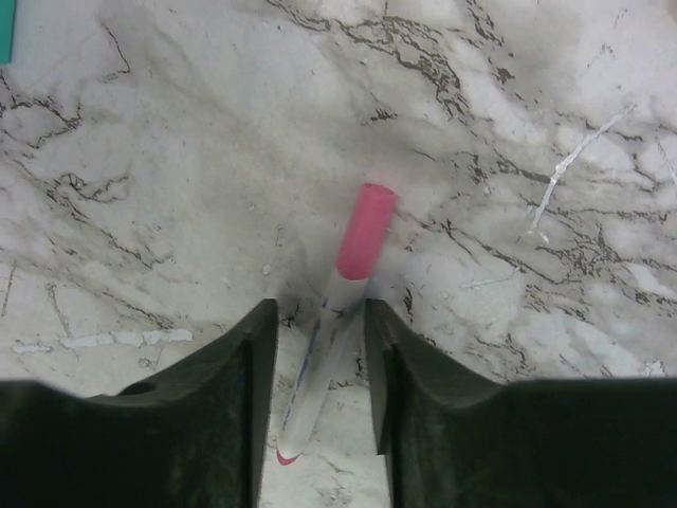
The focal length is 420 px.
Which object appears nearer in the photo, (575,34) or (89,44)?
(575,34)

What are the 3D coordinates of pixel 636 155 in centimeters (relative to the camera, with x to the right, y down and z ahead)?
(8.7, -3.0, 12.1)

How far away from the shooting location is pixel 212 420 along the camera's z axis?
70 millimetres

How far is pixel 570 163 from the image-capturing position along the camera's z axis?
12.4cm

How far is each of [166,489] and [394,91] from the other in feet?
0.37

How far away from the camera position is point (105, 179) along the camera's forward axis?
5.87 inches

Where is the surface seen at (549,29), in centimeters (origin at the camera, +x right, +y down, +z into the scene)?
(5.7, -6.2, 11.3)

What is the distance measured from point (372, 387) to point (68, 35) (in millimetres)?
147

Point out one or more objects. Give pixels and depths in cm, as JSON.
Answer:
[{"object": "thin white pen barrel", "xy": [314, 381], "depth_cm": 16.8}, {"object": "pink cylindrical plastic cap", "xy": [366, 231], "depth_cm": 13.6}]

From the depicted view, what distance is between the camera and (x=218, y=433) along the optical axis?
7.3 centimetres

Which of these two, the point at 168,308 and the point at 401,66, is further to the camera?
the point at 168,308

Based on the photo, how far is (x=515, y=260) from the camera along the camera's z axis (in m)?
0.14

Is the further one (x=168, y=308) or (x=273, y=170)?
(x=168, y=308)

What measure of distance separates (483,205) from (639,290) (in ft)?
0.19

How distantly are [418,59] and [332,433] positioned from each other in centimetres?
14.7

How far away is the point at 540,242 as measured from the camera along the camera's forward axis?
134 millimetres

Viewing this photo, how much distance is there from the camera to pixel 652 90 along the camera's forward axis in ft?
0.38

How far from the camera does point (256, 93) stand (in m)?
0.13
